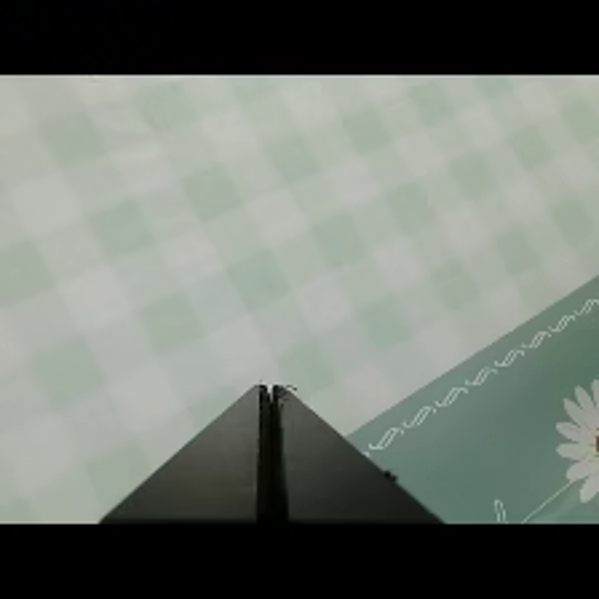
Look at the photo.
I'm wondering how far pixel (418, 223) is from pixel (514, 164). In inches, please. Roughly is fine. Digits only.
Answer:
5
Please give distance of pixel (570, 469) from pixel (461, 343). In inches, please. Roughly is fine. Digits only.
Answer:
6
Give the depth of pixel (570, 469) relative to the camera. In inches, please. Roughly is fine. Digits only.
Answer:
21
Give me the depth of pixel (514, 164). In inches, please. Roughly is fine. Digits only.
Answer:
24
